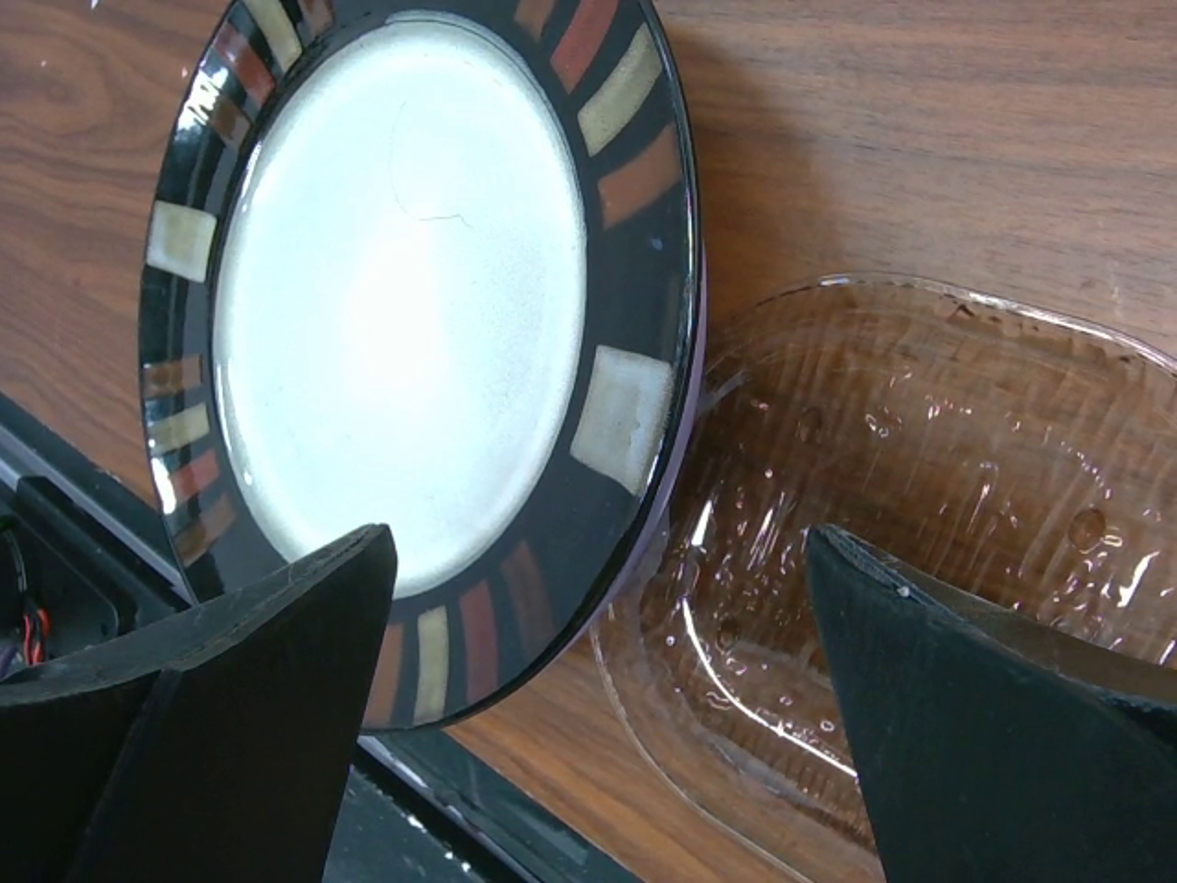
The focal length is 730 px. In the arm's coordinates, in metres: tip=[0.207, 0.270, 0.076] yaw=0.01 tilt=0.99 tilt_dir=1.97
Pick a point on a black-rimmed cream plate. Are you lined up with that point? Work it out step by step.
Black-rimmed cream plate: pixel (423, 308)
Where the gripper would land if lowered vertically: (596, 540)
Error right in the image ≈ -0.064 m
Error up in the image ≈ 0.059 m
Image right, in the arm's axes = (cos(yaw), sin(yaw)) = (cos(0.01), sin(0.01)) = (1.000, 0.010)
Image up, in the arm's axes = (-sin(yaw), cos(yaw)) = (-0.010, 1.000)
Move = error right × image right + error up × image up = -0.064 × (1.000, 0.010) + 0.059 × (-0.010, 1.000) = (-0.065, 0.058) m
New position = tip + move = (0.207, 0.270) + (-0.065, 0.058) = (0.142, 0.328) m
Distance to move = √((-0.065)² + 0.058²) = 0.087 m
Lined up (within 0.02 m)? 0.087 ≥ 0.02, so no
